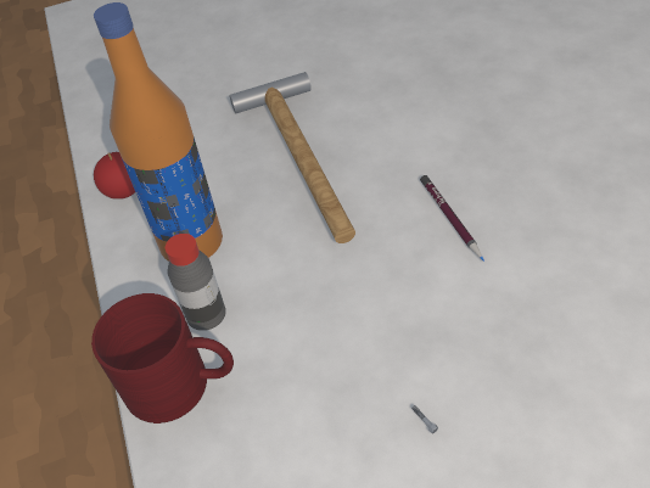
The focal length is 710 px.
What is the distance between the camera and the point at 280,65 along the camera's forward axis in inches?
40.79

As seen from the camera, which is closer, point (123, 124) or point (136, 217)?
point (123, 124)

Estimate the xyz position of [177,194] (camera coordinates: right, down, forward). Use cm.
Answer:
(-15.2, -5.1, 71.9)

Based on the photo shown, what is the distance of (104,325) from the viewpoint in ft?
2.130

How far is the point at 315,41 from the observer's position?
106.6 centimetres

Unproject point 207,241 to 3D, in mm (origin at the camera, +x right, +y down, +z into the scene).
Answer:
(-132, -3, 790)

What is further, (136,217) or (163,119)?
(136,217)

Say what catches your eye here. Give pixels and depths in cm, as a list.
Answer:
- bottle (194,282): 68.2 cm
- hammer (298,146): 87.8 cm
- mug (143,345): 71.0 cm

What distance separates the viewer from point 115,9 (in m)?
0.601

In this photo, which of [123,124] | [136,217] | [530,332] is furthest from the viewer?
[136,217]

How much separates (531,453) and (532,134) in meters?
0.420

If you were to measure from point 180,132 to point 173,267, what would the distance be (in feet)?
0.429

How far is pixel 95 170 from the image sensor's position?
0.852m

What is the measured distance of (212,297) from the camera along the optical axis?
2.339 ft

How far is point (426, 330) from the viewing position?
72.0 centimetres

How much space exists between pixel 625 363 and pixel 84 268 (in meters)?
1.256

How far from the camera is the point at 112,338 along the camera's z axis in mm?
668

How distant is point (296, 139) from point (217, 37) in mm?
316
